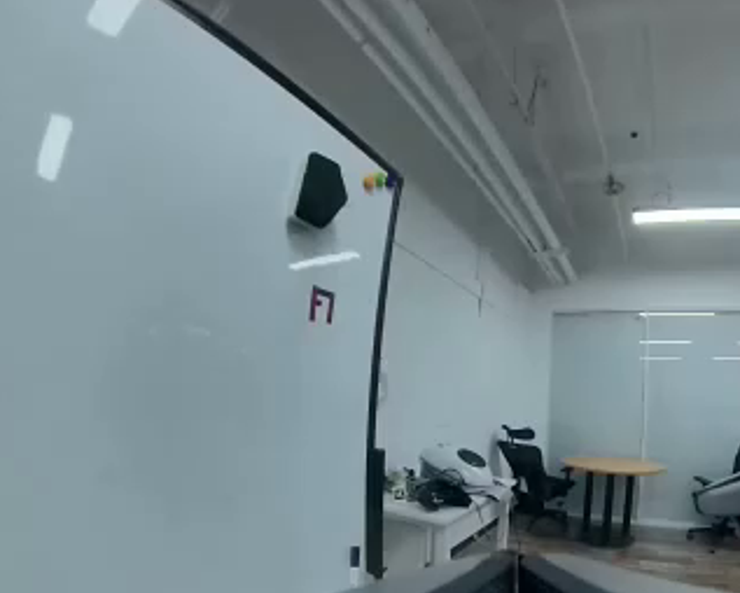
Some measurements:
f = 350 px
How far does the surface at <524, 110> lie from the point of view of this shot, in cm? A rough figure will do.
240 cm
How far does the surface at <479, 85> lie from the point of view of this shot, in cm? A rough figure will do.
259 cm
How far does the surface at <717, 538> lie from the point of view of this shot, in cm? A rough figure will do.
161 cm
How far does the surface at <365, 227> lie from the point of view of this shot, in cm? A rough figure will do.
72 cm
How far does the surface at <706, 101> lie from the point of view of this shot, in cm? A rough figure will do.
200 cm
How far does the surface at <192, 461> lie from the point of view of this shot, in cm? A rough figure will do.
43 cm
